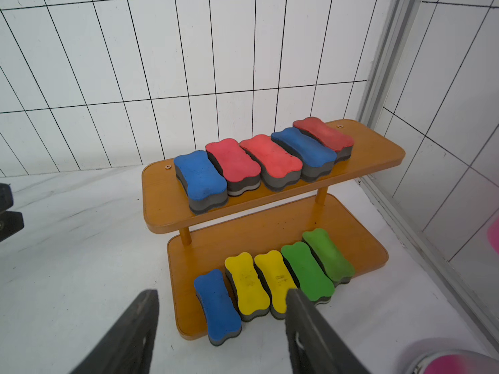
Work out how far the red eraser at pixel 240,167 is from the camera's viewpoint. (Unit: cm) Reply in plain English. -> The depth of the red eraser at pixel 240,167 is 22.8 cm.
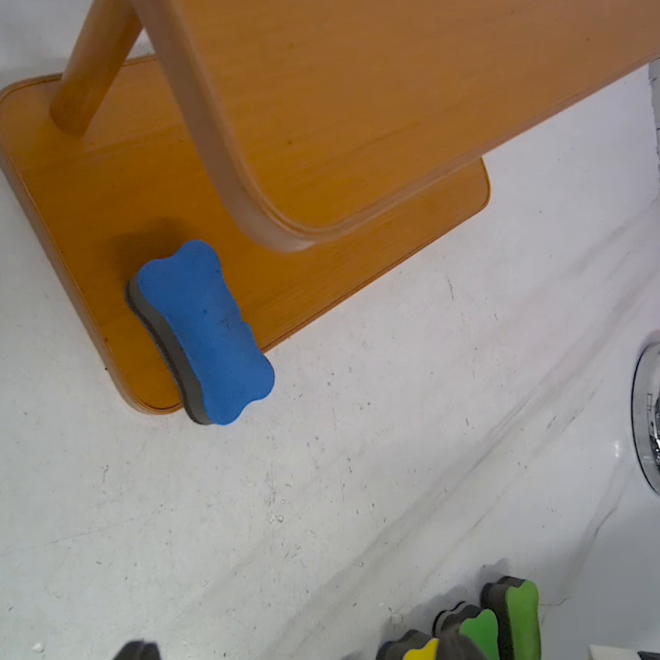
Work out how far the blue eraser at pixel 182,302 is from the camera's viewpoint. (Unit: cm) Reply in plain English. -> The depth of the blue eraser at pixel 182,302 is 21.4 cm.
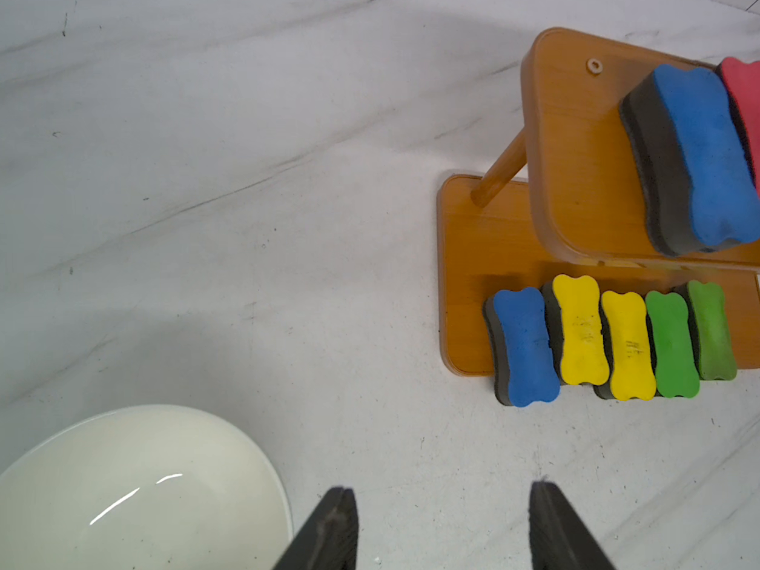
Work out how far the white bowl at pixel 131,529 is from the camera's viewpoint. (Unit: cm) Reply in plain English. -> The depth of the white bowl at pixel 131,529 is 20.8 cm.
